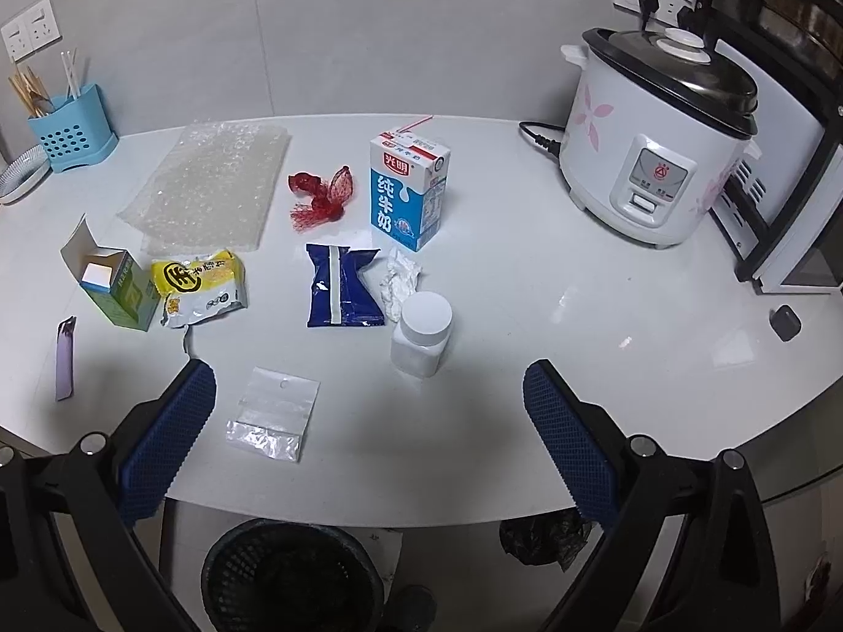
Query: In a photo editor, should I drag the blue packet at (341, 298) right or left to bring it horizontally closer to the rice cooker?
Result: right
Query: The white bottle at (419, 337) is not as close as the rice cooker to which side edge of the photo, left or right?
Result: right
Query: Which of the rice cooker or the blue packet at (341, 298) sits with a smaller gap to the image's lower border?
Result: the blue packet
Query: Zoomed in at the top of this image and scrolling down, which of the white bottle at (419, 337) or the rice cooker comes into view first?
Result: the rice cooker
